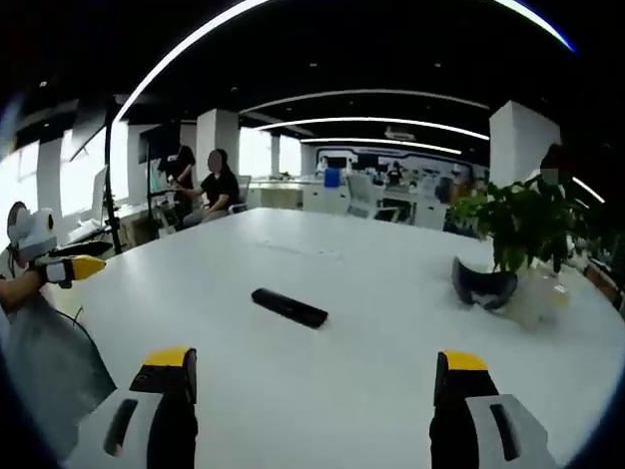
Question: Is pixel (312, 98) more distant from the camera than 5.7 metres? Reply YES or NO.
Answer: NO

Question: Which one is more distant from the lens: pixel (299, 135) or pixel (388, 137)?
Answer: Pixel (299, 135) sits farther back.

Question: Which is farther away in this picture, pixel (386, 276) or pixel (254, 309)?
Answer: Pixel (386, 276) is the more distant one.

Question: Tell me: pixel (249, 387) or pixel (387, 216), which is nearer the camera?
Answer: Pixel (249, 387), by the look of it.

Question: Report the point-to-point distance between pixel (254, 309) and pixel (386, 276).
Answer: About 0.32 metres, straight-line.

